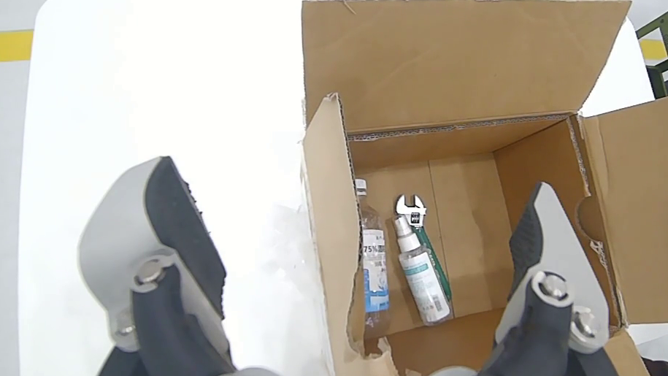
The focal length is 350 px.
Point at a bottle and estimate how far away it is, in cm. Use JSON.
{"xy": [415, 258], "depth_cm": 44.6}
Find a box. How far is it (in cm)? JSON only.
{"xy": [454, 103], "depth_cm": 33.1}
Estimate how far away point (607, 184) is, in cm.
36.8
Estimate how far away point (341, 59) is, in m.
0.269
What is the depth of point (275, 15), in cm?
50.7
